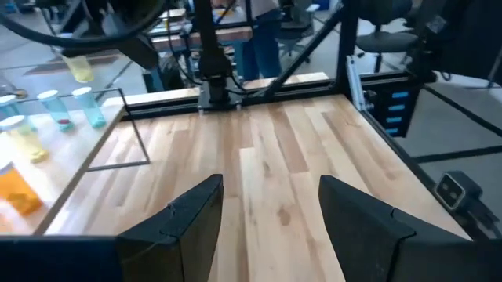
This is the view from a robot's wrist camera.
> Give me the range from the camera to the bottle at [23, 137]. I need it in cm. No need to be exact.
33 cm
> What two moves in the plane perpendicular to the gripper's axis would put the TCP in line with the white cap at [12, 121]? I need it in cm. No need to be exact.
Left by 32 cm, down by 3 cm
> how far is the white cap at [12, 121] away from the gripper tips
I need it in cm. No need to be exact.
38 cm
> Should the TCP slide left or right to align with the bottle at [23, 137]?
Left
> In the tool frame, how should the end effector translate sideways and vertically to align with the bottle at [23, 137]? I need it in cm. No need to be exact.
Left by 31 cm, down by 5 cm
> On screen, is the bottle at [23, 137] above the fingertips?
Yes
